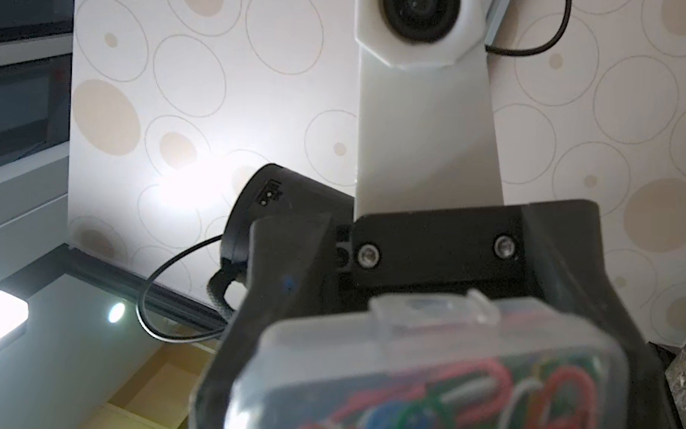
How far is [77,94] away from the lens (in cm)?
83.8

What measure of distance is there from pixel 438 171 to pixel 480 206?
1.7 centimetres

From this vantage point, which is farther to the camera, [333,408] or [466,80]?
[466,80]

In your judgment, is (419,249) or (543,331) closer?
(543,331)

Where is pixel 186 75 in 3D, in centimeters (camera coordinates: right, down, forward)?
(-20.2, -17.6, 76.5)

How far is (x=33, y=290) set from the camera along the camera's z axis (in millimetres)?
883

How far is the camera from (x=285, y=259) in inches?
4.61

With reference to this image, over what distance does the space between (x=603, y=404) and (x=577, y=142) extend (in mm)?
626

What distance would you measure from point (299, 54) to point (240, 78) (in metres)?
0.094

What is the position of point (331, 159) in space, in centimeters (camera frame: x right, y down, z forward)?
(-0.7, -7.2, 73.9)

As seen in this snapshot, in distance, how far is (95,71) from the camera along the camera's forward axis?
0.811 m

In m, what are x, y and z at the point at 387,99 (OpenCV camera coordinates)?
(0.015, -0.032, 0.154)

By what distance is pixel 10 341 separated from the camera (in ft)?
2.684

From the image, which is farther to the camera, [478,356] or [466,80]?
[466,80]

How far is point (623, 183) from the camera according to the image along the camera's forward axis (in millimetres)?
610

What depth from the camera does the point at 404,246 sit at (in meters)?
0.147

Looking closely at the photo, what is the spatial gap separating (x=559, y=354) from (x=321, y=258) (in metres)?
0.075

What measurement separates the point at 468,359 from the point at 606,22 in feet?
2.025

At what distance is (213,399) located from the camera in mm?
74

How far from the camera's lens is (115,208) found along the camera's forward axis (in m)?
0.908

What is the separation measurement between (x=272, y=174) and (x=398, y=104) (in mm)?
112
